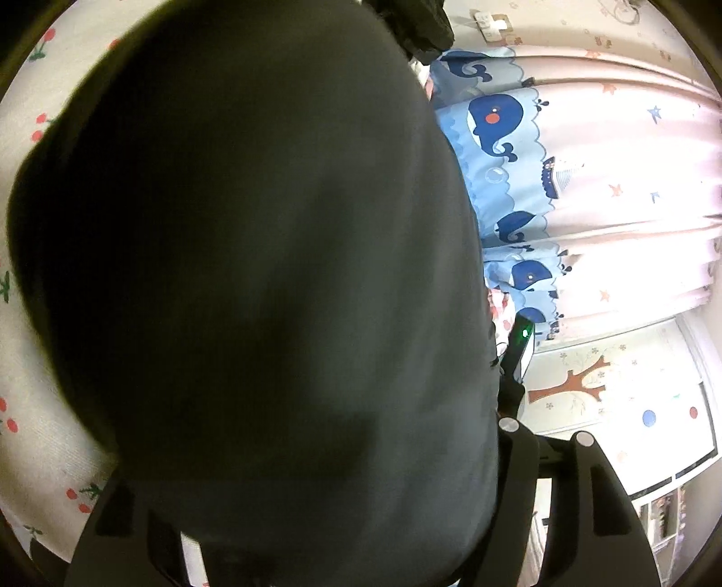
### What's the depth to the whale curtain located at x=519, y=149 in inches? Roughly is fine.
32

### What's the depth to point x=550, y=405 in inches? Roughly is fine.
55

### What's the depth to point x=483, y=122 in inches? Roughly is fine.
31

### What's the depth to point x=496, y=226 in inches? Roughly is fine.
43

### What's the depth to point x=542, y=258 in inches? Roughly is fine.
40

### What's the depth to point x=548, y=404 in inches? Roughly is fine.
56

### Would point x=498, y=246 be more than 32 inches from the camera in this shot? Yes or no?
yes

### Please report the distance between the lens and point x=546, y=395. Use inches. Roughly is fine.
58

